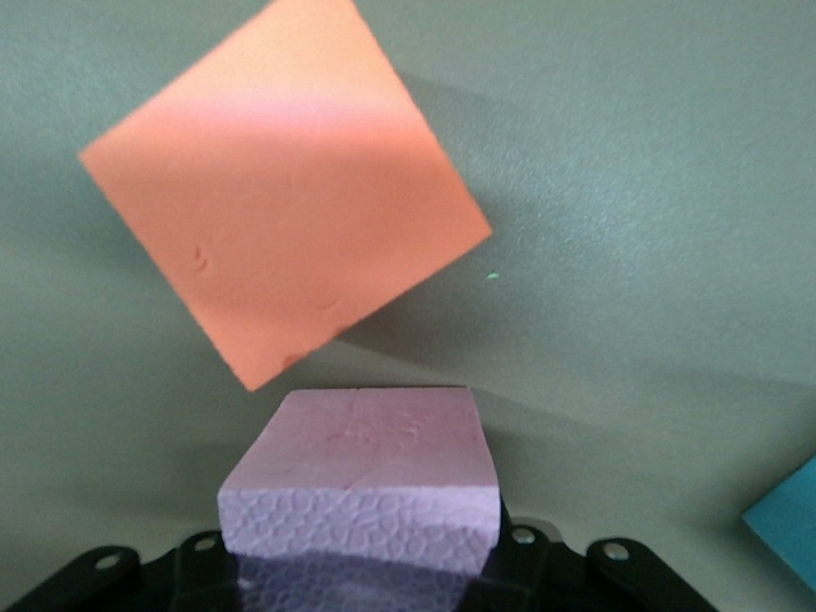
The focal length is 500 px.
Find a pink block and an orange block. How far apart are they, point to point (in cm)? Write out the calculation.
Pink block: at (380, 474), depth ≈ 10.9 cm
Orange block: at (284, 181), depth ≈ 9.5 cm
Offset across the image ≈ 6.4 cm
Depth offset = 10.9 - 9.5 = 1.4 cm
Total distance = √(offset across the image² + depth offset²) = √(6.4² + 1.4²) = 6.6 cm
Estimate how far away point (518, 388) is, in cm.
16.1
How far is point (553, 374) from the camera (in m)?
0.160
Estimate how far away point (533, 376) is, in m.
0.160
